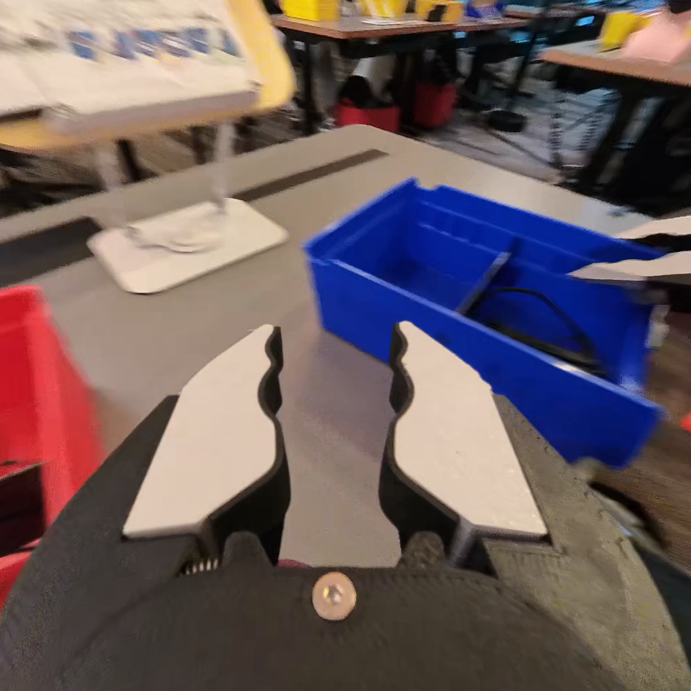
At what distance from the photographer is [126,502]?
6.3 cm

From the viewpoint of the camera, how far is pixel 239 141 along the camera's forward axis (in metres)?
2.778

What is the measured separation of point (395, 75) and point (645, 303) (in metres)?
3.394

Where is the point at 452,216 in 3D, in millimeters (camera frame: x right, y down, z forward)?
(126, -151, 421)

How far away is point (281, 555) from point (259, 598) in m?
0.217

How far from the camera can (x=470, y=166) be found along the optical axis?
743mm

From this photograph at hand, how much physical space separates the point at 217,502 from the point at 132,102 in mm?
398

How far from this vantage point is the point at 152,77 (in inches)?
13.56

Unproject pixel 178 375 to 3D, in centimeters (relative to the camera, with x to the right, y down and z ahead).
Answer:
(-16.3, 3.0, 33.1)

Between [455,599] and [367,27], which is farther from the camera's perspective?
[367,27]

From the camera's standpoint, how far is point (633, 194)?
2.360m

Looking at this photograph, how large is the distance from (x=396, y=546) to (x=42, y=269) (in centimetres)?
51.3

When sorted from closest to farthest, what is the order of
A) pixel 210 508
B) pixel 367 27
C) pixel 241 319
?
pixel 210 508
pixel 241 319
pixel 367 27

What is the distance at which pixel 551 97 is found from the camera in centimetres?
444.6

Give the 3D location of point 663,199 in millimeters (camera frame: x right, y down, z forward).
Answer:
(1986, -905, 2262)

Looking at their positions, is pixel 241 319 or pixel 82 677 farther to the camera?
pixel 241 319

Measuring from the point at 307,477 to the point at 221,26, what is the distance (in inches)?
19.16

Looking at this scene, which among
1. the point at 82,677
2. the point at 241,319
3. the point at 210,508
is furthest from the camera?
the point at 241,319

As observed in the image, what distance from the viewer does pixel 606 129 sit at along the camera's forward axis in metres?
1.484

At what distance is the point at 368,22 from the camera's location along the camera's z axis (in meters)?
2.253

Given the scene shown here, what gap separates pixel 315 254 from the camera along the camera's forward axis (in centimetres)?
31.3

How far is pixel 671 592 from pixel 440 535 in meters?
0.357
